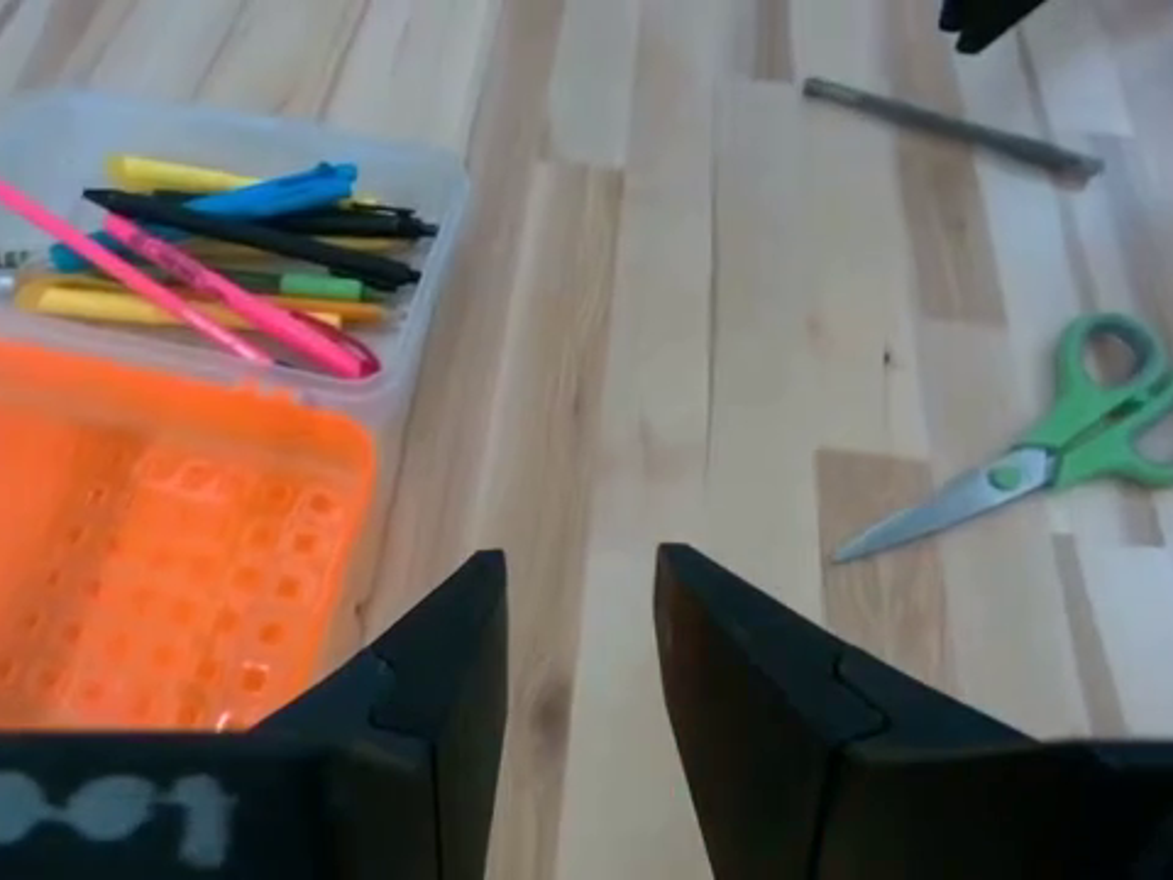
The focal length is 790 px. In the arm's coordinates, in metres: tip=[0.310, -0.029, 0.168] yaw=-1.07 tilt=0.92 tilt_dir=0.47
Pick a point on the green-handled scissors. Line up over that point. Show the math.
Green-handled scissors: pixel (1076, 448)
Spot straight below the gripper: (530, 795)
Offset right in the picture ≈ 0.216 m
Offset up in the picture ≈ 0.124 m
Picture right, in the arm's axes = (cos(yaw), sin(yaw)) = (cos(-1.07), sin(-1.07)) = (0.480, -0.877)
Picture up, in the arm's axes = (-sin(yaw), cos(yaw)) = (0.877, 0.480)
Move = offset right · picture right + offset up · picture up = 0.216 · (0.480, -0.877) + 0.124 · (0.877, 0.480) = (0.212, -0.130) m
Goal = tip + move = (0.310, -0.029) + (0.212, -0.130) = (0.522, -0.159) m
Length of the move = √(0.212² + (-0.130)²) = 0.249 m
Lined up already (within 0.02 m)? 0.249 ≥ 0.02, so no
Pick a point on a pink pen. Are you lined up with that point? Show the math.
Pink pen: pixel (1, 187)
Spot straight below the gripper: (530, 795)
Offset right in the picture ≈ -0.221 m
Offset up in the picture ≈ 0.223 m
Picture right, in the arm's axes = (cos(yaw), sin(yaw)) = (cos(-1.07), sin(-1.07)) = (0.480, -0.877)
Picture up, in the arm's axes = (-sin(yaw), cos(yaw)) = (0.877, 0.480)
Move = offset right · picture right + offset up · picture up = -0.221 · (0.480, -0.877) + 0.223 · (0.877, 0.480) = (0.089, 0.301) m
Goal = tip + move = (0.310, -0.029) + (0.089, 0.301) = (0.399, 0.272) m
Length of the move = √(0.089² + 0.301²) = 0.314 m
Lined up (within 0.02 m)? 0.314 ≥ 0.02, so no
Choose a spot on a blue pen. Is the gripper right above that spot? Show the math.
Blue pen: pixel (321, 187)
Spot straight below the gripper: (530, 795)
Offset right in the picture ≈ -0.093 m
Offset up in the picture ≈ 0.241 m
Picture right, in the arm's axes = (cos(yaw), sin(yaw)) = (cos(-1.07), sin(-1.07)) = (0.480, -0.877)
Picture up, in the arm's axes = (-sin(yaw), cos(yaw)) = (0.877, 0.480)
Move = offset right · picture right + offset up · picture up = -0.093 · (0.480, -0.877) + 0.241 · (0.877, 0.480) = (0.167, 0.197) m
Goal = tip + move = (0.310, -0.029) + (0.167, 0.197) = (0.477, 0.168) m
Length of the move = √(0.167² + 0.197²) = 0.258 m
Lined up (within 0.02 m)? 0.258 ≥ 0.02, so no
